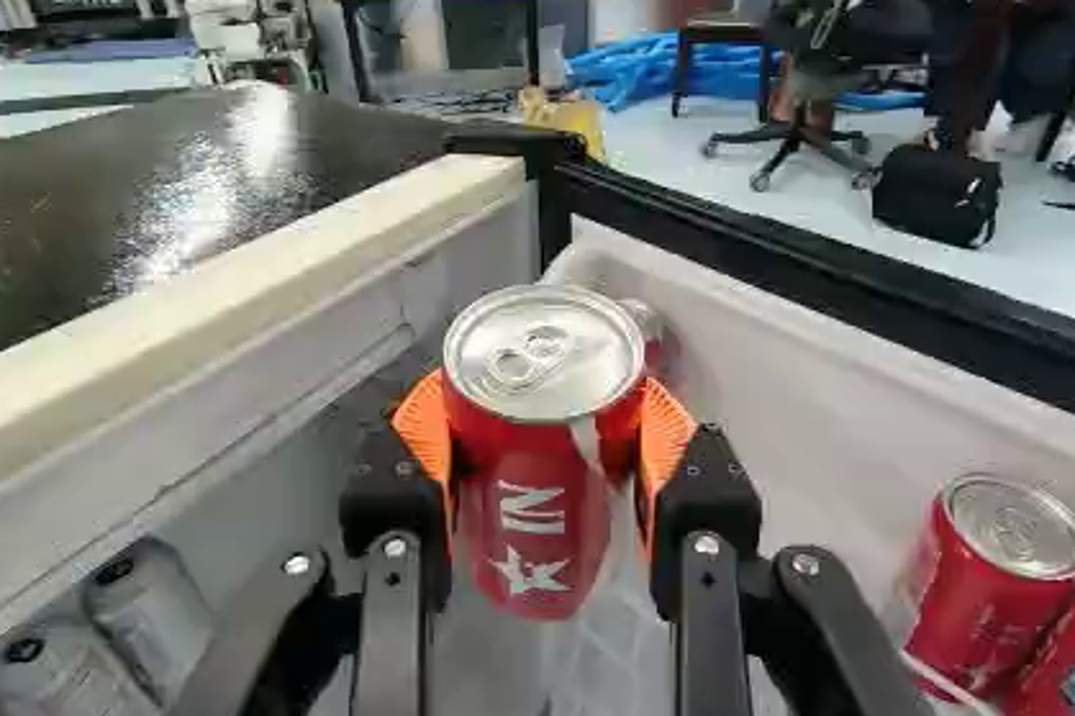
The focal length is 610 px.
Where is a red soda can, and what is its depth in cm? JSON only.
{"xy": [542, 363], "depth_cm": 16.6}
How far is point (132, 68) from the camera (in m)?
4.30
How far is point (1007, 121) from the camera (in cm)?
263.5
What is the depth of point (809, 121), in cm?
264.5
